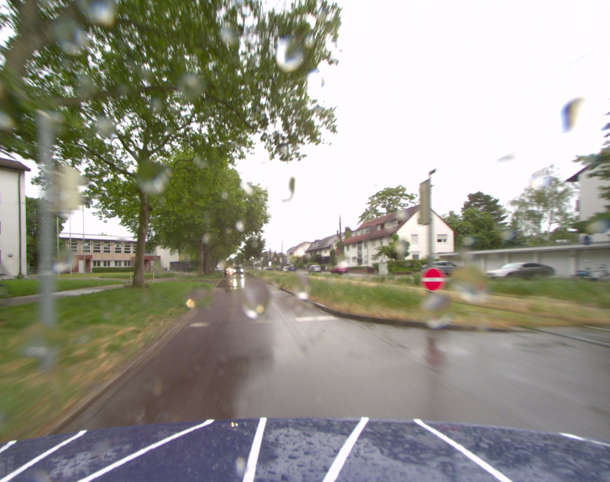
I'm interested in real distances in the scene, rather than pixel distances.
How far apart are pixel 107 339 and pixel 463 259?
3690 cm

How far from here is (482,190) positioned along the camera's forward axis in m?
89.0

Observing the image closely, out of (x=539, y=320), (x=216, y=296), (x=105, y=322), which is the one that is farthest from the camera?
(x=216, y=296)

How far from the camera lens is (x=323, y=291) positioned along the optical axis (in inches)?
511

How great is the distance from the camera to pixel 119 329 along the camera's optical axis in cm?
654

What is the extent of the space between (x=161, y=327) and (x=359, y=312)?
18.2 ft

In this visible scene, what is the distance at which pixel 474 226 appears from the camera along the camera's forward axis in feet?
244

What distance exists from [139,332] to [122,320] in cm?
118

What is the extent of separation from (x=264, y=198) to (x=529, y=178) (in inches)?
1437

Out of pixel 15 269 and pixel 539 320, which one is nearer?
pixel 539 320

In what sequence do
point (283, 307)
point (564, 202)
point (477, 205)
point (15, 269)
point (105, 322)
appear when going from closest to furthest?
point (105, 322), point (283, 307), point (15, 269), point (564, 202), point (477, 205)

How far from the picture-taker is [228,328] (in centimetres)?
767

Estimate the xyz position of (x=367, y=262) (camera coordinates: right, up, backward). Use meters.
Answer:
(11.30, -4.28, -59.56)

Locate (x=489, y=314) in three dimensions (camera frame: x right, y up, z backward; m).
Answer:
(5.35, -2.21, -9.66)

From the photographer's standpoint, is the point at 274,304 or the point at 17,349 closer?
the point at 17,349

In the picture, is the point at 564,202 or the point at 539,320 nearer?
the point at 539,320

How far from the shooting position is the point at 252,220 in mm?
38439

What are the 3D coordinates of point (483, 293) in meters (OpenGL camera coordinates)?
(8.11, -2.52, -15.21)

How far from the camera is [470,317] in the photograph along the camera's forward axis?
916 cm

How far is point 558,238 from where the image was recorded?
142 feet

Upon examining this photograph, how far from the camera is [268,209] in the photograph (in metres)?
45.0

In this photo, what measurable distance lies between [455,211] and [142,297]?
267ft

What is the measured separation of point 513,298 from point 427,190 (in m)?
8.58
